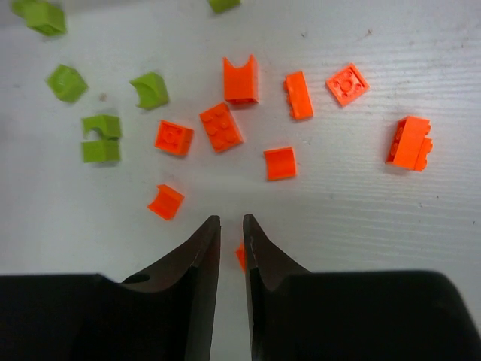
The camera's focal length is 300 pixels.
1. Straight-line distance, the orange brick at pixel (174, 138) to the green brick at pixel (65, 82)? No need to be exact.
approximately 3 inches
